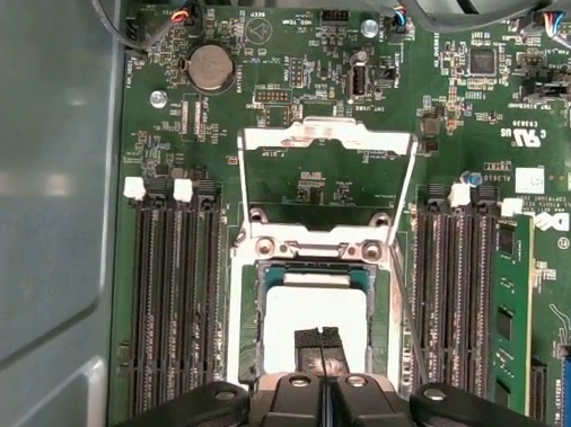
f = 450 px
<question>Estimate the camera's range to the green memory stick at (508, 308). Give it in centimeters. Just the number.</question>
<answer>18.0</answer>
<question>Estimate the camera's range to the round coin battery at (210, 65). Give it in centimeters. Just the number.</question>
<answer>19.7</answer>
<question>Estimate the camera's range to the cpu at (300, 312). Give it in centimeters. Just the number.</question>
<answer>18.9</answer>
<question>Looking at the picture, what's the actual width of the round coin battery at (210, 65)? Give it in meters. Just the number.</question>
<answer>0.022</answer>
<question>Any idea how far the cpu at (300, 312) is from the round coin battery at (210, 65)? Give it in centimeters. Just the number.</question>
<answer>11.3</answer>
